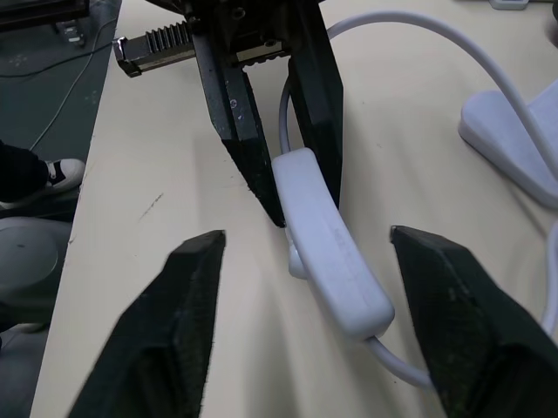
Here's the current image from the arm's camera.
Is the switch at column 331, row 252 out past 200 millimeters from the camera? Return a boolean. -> False
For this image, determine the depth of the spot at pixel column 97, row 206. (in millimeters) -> 188 millimeters
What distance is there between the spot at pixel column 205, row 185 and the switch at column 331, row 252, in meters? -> 0.12 meters
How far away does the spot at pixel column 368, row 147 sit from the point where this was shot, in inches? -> 8 inches
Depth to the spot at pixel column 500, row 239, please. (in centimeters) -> 17 centimeters
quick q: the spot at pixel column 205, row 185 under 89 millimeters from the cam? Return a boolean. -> False
